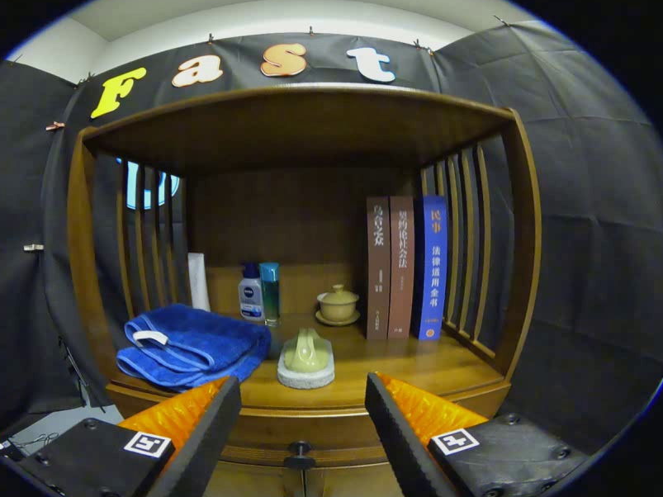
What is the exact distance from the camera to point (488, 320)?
2.819ft

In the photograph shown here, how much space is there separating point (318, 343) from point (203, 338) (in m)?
0.16

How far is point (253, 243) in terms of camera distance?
0.58 metres

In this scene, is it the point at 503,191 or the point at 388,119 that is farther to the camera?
the point at 503,191

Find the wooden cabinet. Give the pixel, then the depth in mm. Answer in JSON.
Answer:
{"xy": [297, 425], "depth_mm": 228}

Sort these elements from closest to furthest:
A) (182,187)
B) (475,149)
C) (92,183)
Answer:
(92,183), (475,149), (182,187)

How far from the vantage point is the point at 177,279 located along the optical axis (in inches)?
18.91

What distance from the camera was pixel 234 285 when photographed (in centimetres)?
57.9

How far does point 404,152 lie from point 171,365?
0.53 m

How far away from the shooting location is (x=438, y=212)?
0.41 meters

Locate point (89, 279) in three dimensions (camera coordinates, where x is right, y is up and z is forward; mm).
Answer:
(-294, -35, 230)

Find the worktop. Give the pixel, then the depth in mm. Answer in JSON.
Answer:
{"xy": [421, 367], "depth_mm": 324}

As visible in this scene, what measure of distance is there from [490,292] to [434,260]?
0.64m

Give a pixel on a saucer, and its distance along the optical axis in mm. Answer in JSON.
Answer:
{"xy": [338, 321], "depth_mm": 496}

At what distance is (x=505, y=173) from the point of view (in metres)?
0.80

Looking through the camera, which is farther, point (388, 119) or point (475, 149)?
point (475, 149)

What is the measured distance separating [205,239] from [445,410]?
0.60 meters

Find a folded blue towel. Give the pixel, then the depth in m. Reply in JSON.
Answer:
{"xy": [190, 347], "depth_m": 0.279}

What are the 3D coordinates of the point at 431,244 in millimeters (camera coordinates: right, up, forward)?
(160, 9, 413)

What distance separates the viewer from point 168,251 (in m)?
0.45

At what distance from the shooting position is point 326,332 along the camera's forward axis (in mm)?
470
